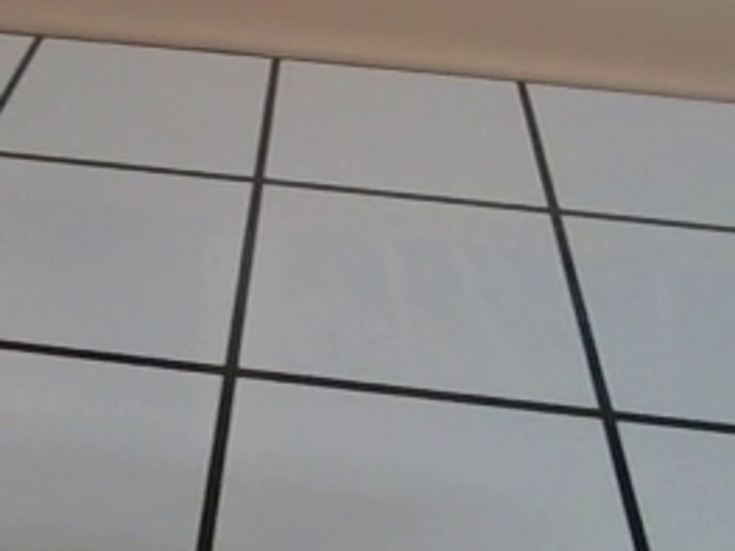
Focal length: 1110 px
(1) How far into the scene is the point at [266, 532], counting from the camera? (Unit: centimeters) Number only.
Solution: 25.2
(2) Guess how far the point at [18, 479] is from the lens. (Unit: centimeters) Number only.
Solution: 25.2
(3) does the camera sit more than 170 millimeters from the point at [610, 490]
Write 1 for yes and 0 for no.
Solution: 1
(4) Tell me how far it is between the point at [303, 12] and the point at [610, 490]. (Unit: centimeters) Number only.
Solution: 27.7
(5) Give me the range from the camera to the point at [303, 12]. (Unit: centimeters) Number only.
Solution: 48.4
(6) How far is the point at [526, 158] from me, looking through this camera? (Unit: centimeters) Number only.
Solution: 41.2
